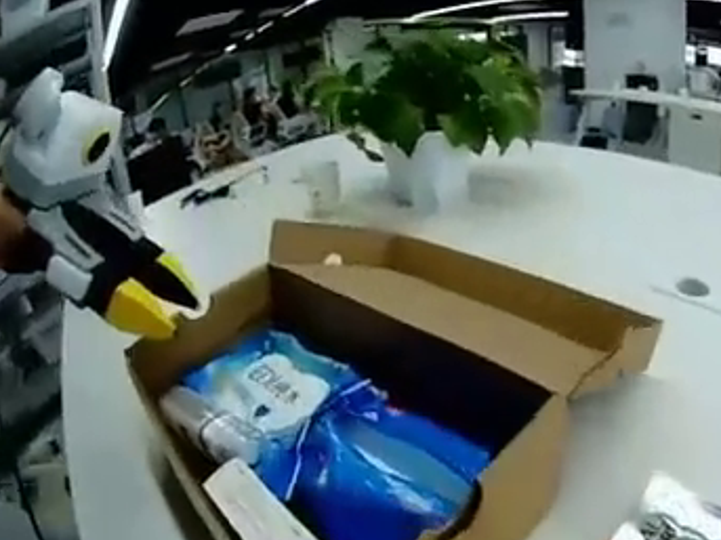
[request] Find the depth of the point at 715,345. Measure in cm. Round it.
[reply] 29
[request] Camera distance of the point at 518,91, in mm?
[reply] 618
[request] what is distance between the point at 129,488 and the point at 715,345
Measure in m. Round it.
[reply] 0.52
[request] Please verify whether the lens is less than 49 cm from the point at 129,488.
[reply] Yes.
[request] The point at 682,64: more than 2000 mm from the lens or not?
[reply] Yes.
